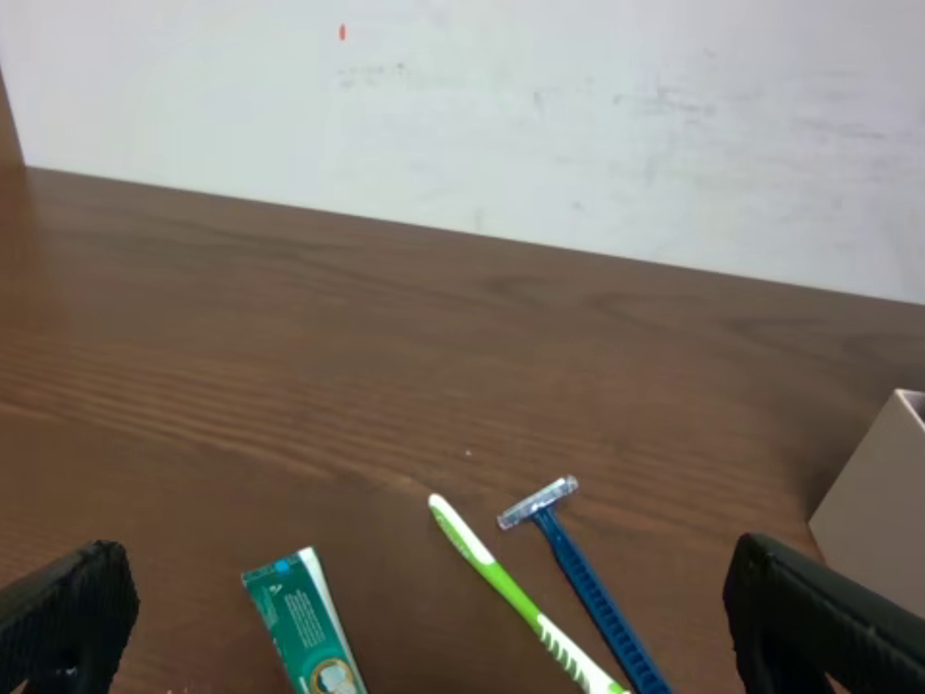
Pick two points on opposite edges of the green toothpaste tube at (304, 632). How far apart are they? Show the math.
Real size: about 2.6 cm
Endpoints: (274, 645), (337, 620)
Size in pixels = sqrt((337 - 274)^2 + (645 - 620)^2) = 68 px
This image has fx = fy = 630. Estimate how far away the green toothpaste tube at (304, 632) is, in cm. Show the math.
Distance from the camera = focal length * real size / size in pixels = 630 * 2.6 / 68 = 24.1 cm
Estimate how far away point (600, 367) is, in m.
0.441
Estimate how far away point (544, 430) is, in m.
0.380
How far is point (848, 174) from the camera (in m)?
0.521
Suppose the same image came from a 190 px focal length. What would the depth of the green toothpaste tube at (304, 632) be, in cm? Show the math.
Distance from the camera = focal length * real size / size in pixels = 190 * 2.6 / 68 = 7.3 cm
